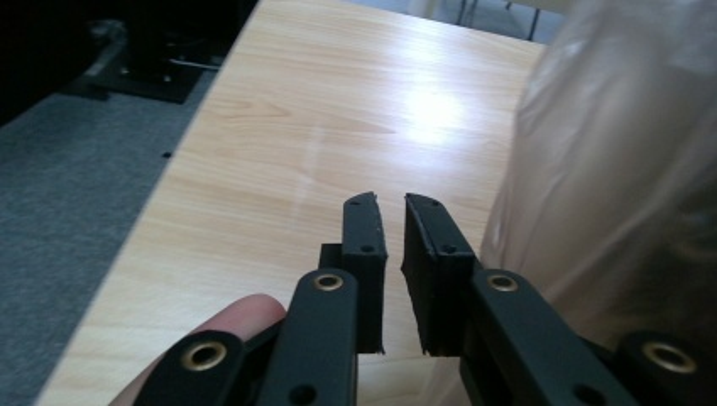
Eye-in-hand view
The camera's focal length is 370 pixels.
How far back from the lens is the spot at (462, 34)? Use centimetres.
36.9 centimetres or so.
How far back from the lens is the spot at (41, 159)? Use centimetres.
96.6 centimetres or so.
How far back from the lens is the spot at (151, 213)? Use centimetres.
17.8 centimetres or so.
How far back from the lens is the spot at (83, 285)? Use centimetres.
78.2 centimetres or so.
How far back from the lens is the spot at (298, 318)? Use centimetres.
6.1 centimetres or so.
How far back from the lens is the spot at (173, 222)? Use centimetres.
17.7 centimetres or so.
